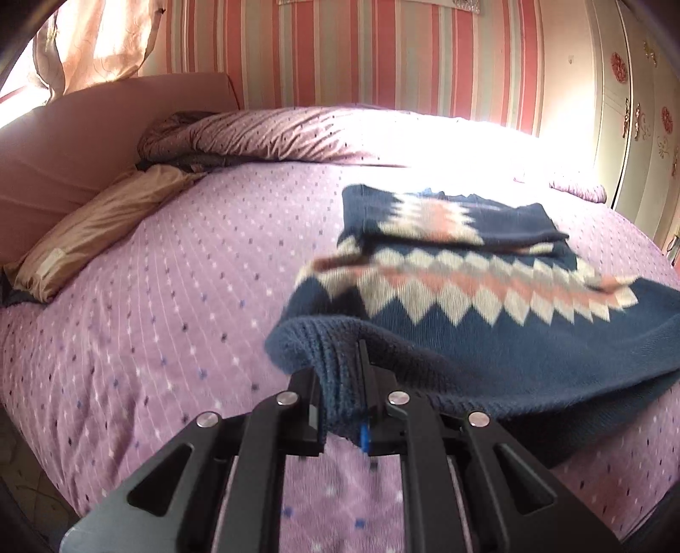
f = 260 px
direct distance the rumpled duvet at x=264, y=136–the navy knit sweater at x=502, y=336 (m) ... 0.868
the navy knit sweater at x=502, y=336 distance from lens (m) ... 0.213
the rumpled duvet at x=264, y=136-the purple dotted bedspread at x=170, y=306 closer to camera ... purple dotted bedspread
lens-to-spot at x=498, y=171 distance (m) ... 0.745
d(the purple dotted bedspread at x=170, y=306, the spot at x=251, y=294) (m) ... 0.109
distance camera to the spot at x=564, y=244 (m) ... 0.348
